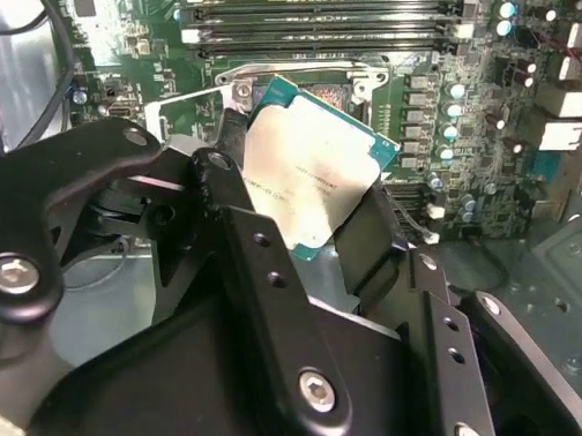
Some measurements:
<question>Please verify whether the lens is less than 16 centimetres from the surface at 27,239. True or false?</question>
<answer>true</answer>
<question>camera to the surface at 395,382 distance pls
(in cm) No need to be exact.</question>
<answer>Roughly 8 centimetres from the viewpoint.</answer>
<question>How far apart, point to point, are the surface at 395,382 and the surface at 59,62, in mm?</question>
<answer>Estimated: 266 millimetres.</answer>
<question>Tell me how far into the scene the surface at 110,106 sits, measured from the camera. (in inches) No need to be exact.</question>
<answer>11 inches or so.</answer>
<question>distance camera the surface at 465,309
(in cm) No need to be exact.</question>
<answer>About 12 centimetres.</answer>
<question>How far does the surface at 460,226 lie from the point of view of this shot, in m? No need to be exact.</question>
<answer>The camera is 0.33 metres from the surface at 460,226.</answer>
